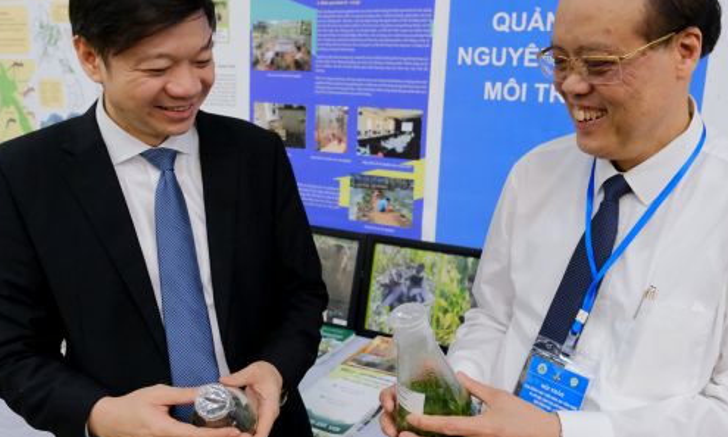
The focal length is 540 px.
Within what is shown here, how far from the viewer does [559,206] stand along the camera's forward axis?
108 centimetres

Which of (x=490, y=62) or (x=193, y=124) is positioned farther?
(x=490, y=62)

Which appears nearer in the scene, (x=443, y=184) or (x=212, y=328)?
(x=212, y=328)

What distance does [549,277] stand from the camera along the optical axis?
1.04m

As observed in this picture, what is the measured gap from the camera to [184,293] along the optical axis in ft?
3.55

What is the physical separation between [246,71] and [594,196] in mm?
1585

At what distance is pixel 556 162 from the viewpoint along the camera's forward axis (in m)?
1.13

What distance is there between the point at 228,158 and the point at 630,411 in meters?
0.92

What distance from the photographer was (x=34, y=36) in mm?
2631

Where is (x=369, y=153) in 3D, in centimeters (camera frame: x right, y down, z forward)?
(2, -24, 202)

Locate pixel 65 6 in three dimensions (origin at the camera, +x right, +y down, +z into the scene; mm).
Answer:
(-1389, -989, 2535)

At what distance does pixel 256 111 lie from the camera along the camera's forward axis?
2206 millimetres

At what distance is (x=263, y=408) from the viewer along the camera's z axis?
102cm

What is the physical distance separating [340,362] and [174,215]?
0.98m

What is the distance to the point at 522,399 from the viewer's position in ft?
3.01

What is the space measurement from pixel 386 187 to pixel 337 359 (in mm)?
647

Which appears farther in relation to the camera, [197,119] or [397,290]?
[397,290]

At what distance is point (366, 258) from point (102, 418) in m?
1.21

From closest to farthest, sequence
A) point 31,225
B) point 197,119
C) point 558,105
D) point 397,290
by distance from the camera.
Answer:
point 31,225, point 197,119, point 558,105, point 397,290

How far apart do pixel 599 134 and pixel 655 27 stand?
0.63 ft

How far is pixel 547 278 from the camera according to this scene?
104cm

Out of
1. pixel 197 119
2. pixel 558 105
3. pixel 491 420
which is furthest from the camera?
pixel 558 105

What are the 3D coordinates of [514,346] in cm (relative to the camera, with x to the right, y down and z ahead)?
(30, 25, 105)
